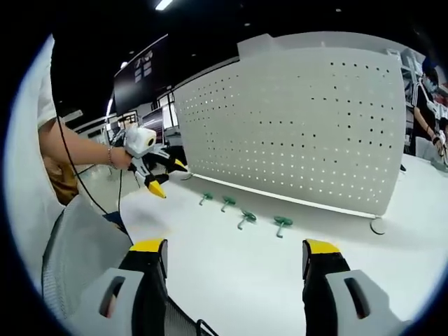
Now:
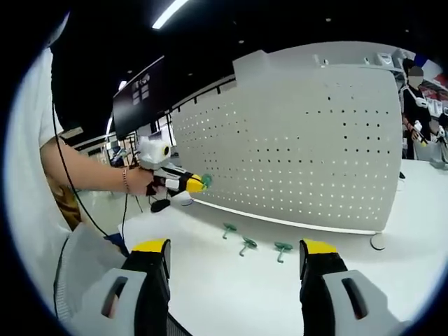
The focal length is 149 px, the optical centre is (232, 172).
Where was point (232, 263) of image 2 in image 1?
[230, 237]
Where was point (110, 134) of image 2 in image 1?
[110, 115]
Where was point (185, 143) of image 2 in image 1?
[186, 117]
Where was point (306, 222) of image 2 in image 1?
[307, 200]
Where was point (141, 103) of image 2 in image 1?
[143, 80]
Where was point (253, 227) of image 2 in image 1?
[253, 201]
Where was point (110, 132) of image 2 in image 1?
[111, 113]
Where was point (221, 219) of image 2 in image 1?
[220, 192]
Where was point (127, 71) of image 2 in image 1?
[129, 52]
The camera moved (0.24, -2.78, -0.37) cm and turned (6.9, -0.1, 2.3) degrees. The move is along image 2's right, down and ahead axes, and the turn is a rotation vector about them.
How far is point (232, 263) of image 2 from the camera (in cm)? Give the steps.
Match in image 1: (230, 237)
Lens distortion: too large to triangulate
Depth by eye ≈ 28.0 cm
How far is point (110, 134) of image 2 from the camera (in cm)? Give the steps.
Match in image 1: (110, 115)
Lens distortion: too large to triangulate
Depth by eye ≈ 403.7 cm
